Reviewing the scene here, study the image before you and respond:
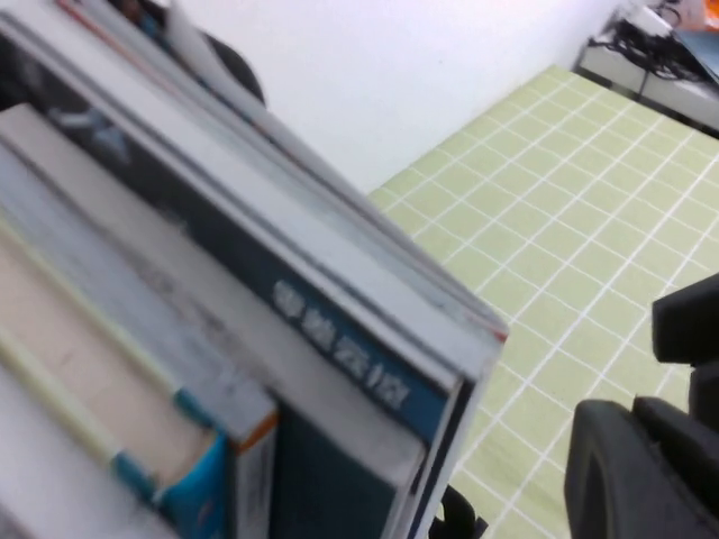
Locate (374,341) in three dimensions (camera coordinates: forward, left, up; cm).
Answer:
(15.6, -0.3, -1.5)

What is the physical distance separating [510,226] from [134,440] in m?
0.526

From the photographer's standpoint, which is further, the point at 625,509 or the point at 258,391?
the point at 258,391

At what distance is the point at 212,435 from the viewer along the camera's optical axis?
15.6cm

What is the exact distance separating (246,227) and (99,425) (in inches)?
2.27

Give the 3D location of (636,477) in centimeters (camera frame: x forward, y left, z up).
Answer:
(8.5, -3.4, -2.5)

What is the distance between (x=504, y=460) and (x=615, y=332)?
162 mm

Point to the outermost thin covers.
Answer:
(458, 302)

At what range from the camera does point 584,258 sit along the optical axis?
620mm

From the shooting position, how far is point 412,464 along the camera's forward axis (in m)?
0.158

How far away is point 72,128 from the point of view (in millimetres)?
215

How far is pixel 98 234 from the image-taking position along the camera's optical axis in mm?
194

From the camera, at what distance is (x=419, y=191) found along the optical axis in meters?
0.657

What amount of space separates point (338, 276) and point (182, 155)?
5.9 centimetres

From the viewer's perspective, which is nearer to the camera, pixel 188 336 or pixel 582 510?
pixel 582 510

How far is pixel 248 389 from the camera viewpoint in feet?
0.539

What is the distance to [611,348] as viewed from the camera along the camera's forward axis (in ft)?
1.808
